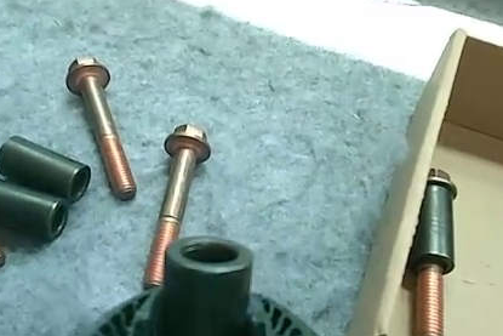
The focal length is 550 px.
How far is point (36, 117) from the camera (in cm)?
25.4
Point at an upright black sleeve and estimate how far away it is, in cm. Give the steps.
Pixel: (207, 324)
Edge pixels: (152, 331), (255, 325)
Size in the image = √((255 − 152)² + (331 − 325)²) = 103 px
Actual size ≈ 2.2 cm
Depth = focal length × actual size / size in the image = 550 × 2.2 / 103 = 11.7 cm
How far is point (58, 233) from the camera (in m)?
0.219
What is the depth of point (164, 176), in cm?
24.2
